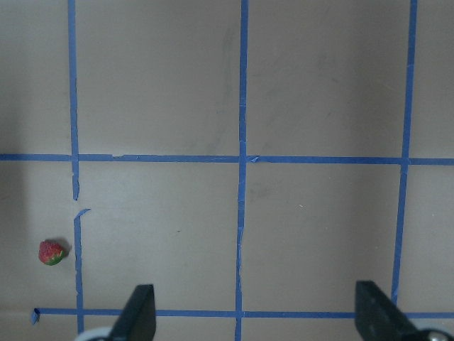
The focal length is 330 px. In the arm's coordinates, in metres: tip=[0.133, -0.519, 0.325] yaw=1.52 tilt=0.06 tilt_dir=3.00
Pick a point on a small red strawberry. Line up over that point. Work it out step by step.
Small red strawberry: pixel (51, 253)
Spot straight below the gripper: (237, 201)
Error right in the image ≈ -0.269 m
Error up in the image ≈ -0.067 m
Image right, in the arm's axes = (cos(yaw), sin(yaw)) = (cos(1.52), sin(1.52)) = (0.051, 0.999)
Image up, in the arm's axes = (-sin(yaw), cos(yaw)) = (-0.999, 0.051)
Move = error right × image right + error up × image up = -0.269 × (0.051, 0.999) + (-0.067) × (-0.999, 0.051) = (0.053, -0.272) m
New position = tip + move = (0.133, -0.519) + (0.053, -0.272) = (0.186, -0.791) m
Distance to move = √(0.053² + (-0.272)²) = 0.277 m
Already lined up (within 0.02 m)? 0.277 ≥ 0.02, so no
